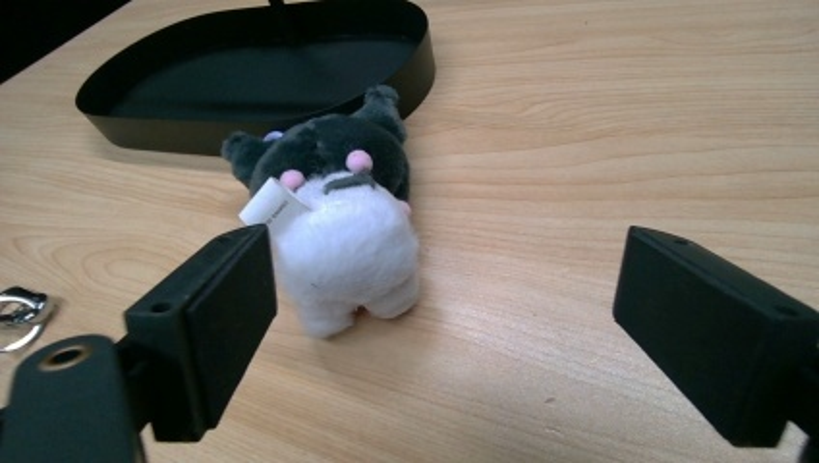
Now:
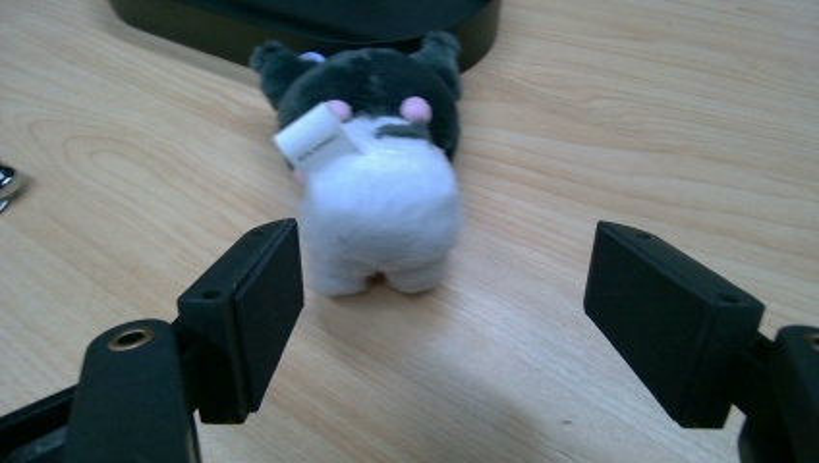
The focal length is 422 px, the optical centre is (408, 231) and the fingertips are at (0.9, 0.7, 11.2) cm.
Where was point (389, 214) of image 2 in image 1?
[346, 255]
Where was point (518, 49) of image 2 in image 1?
[456, 79]
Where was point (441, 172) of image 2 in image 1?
[384, 208]
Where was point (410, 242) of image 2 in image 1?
[372, 273]
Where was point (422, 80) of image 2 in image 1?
[361, 133]
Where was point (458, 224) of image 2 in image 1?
[416, 248]
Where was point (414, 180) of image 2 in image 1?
[361, 221]
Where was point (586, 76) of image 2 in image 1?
[519, 87]
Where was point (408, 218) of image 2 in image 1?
[363, 254]
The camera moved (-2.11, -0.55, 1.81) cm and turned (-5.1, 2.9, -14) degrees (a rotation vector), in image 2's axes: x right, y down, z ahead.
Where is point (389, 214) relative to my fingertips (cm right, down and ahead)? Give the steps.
Same point in image 1: (346, 255)
Lens distortion: small
Without the rotation = (346, 255) rotated by (5.1, -2.9, 14) degrees = (325, 199)
Shift in x = 325 - 389 = -64 px
Pixels from centre = 325 - 408 = -83 px
Depth = (focal length · move right - pixels from centre · move ahead) / shift = (422 · (-2.11) - (-83) · 1.81) / (-64) = (-890.42 - (-150.23)) / (-64) = -740.19 / (-64) = 11.6 cm
Right of the camera = (x - centre x) · depth / focal length = (389 - 408) · 11.6 / 422 = -0.5 cm
Down from the camera = (y - centre y) · depth / focal length = (214 - 231) · 11.6 / 422 = -0.5 cm
Offset = (right, down, depth) - fingertips = (-0.5, -0.5, 11.6) - (0.9, 0.7, 11.2) = (-1.4, -1.2, 0.4) cm
Between the fingers? maybe
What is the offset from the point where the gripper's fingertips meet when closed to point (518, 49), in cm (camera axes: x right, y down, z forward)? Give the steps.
Same point in image 1: (456, 79)
Lens distortion: small
Without the rotation = (456, 79) rotated by (5.1, -2.9, 14) degrees = (477, 51)
Shift in x = 477 - 518 = -41 px
Pixels from centre = 477 - 408 = 69 px
Depth = (focal length · move right - pixels from centre · move ahead) / shift = (422 · (-2.11) - 69 · 1.81) / (-41) = (-890.42 - 124.89) / (-41) = -1015.31 / (-41) = 24.8 cm
Right of the camera = (x - centre x) · depth / focal length = (518 - 408) · 24.8 / 422 = 6.5 cm
Down from the camera = (y - centre y) · depth / focal length = (49 - 231) · 24.8 / 422 = -10.7 cm
Offset = (right, down, depth) - fingertips = (6.5, -10.7, 24.8) - (0.9, 0.7, 11.2) = (5.6, -11.4, 13.6) cm
Between the fingers? no
